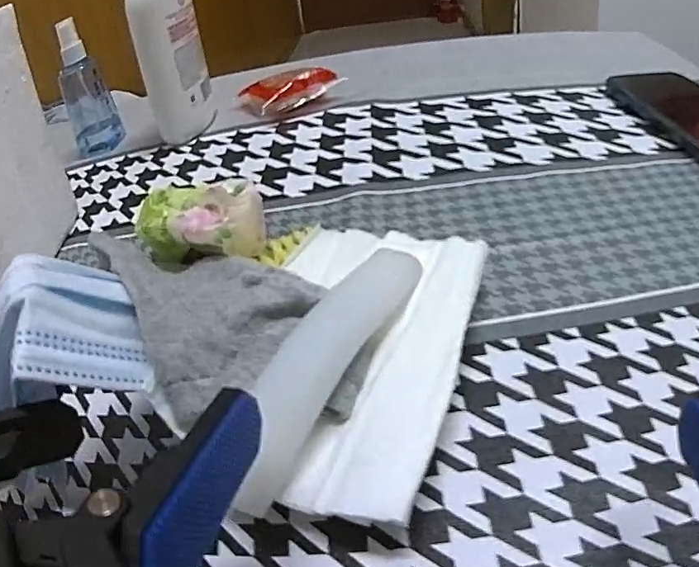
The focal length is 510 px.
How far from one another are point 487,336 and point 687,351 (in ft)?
0.257

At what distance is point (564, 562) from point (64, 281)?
0.166 m

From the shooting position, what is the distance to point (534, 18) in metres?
1.601

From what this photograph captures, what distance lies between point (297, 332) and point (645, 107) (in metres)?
0.282

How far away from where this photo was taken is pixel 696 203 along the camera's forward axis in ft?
0.717

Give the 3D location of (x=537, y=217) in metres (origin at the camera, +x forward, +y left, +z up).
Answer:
(0.235, -0.092, 0.032)

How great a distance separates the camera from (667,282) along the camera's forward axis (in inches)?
7.30

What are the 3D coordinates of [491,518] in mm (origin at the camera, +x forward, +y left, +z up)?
(135, -39, -71)

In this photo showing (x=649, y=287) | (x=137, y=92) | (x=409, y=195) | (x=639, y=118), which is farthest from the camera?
(x=137, y=92)

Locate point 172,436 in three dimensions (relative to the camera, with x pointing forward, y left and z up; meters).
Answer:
(0.182, 0.071, -0.058)

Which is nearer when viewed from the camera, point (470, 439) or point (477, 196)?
point (470, 439)

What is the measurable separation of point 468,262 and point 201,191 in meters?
0.135

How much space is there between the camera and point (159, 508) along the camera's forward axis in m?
0.078

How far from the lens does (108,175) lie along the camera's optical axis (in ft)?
1.236

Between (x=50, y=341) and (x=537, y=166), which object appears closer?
(x=50, y=341)

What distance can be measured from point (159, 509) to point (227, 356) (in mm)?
89

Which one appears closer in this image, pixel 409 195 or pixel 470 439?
pixel 470 439

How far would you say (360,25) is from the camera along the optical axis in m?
3.534

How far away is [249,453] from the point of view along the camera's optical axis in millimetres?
113

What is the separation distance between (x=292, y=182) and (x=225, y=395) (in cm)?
21.1

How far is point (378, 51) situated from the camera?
0.478m

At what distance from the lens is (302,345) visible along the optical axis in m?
0.155

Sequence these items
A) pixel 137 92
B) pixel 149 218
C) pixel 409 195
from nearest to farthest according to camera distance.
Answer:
pixel 149 218 → pixel 409 195 → pixel 137 92
